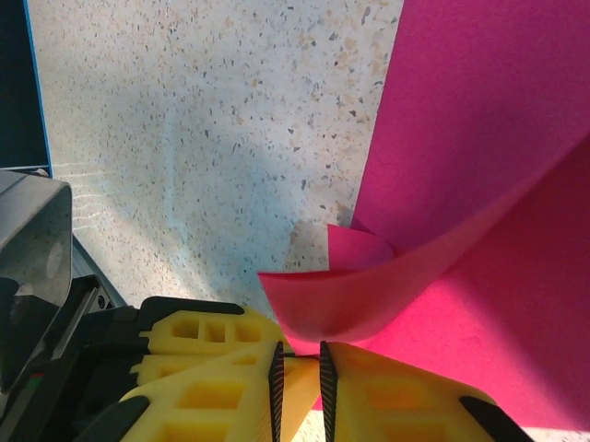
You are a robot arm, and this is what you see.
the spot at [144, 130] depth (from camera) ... 24.5 cm
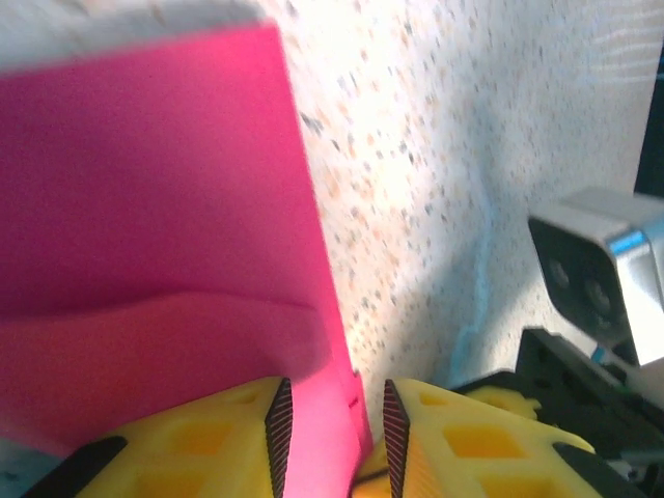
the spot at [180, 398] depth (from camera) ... 7.6 cm
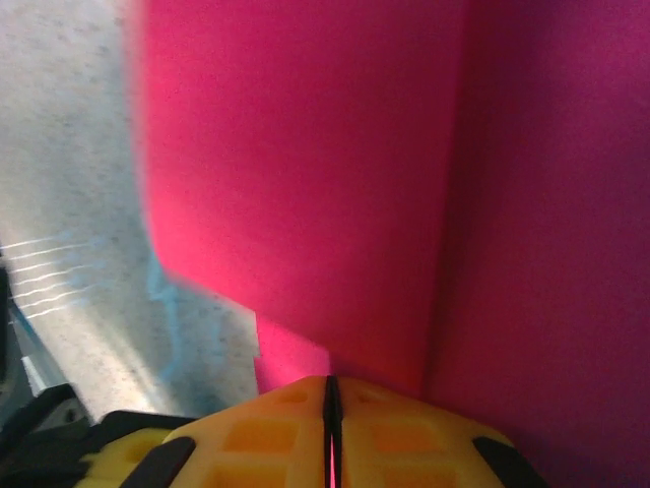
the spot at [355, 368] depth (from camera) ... 8.7 cm
